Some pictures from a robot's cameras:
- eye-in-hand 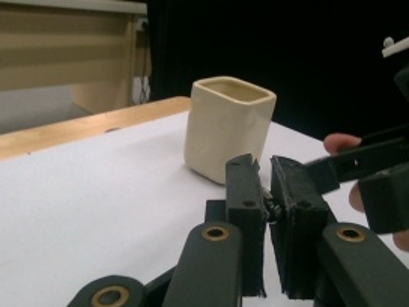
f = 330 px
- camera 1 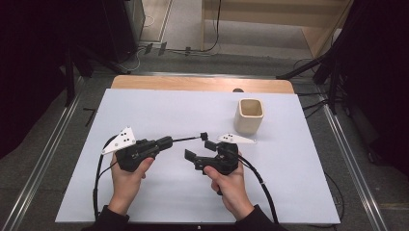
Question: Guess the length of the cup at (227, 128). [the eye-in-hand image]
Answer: About 13.2 centimetres

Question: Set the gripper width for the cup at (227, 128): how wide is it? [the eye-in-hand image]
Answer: About 9.4 centimetres

